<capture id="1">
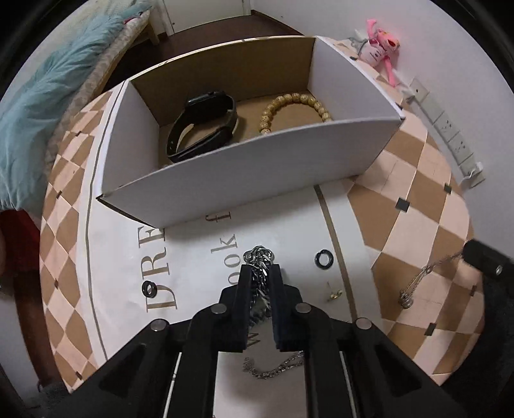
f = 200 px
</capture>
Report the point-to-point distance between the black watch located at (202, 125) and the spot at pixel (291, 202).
That's roughly 11.5 centimetres.
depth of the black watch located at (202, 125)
The depth is 17.2 centimetres.
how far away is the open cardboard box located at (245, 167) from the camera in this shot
Roughly 9.7 centimetres from the viewpoint.
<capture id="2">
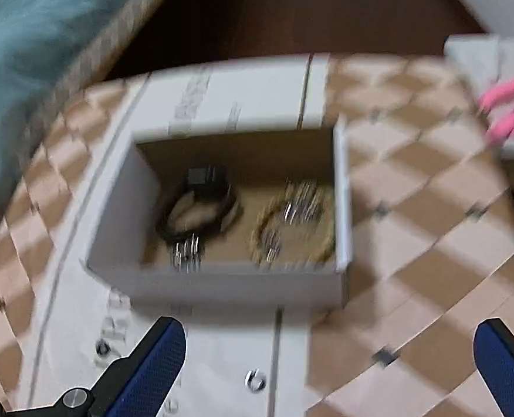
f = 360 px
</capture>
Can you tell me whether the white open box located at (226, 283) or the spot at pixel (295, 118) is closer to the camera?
The white open box located at (226, 283) is nearer.
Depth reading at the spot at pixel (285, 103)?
38.9 centimetres or so.
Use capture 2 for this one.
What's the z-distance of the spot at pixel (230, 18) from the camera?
It's about 151.9 centimetres away.
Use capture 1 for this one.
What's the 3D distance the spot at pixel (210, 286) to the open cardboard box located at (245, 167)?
About 8.5 centimetres, straight-line.
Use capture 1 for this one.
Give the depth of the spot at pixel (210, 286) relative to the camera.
It's roughly 13.1 centimetres from the lens.
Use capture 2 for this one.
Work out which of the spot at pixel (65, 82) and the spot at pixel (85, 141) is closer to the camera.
The spot at pixel (85, 141) is nearer.
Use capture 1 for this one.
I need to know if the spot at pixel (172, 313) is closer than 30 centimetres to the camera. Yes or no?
Yes
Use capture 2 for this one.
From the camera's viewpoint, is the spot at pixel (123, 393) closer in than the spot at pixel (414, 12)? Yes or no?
Yes
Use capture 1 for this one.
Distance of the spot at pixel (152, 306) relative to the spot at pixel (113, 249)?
roughly 6.6 centimetres
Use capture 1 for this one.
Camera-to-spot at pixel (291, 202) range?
The spot at pixel (291, 202) sits about 14.6 centimetres away.
